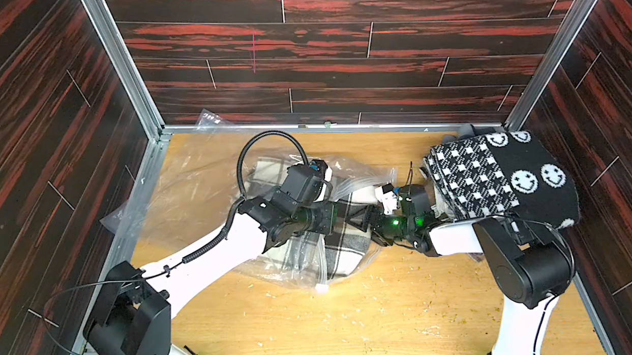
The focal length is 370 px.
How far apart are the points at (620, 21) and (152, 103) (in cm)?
125.0
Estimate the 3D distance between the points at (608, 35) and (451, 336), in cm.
77.1
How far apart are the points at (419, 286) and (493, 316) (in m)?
0.172
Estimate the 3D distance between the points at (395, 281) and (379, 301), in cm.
6.8
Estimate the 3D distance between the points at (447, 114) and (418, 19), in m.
0.385
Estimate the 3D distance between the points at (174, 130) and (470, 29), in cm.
95.5
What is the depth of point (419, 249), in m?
0.773
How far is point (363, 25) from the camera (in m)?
0.955
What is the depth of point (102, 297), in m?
0.448
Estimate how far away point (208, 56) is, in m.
1.036
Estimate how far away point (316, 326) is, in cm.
84.1
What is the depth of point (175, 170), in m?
1.134
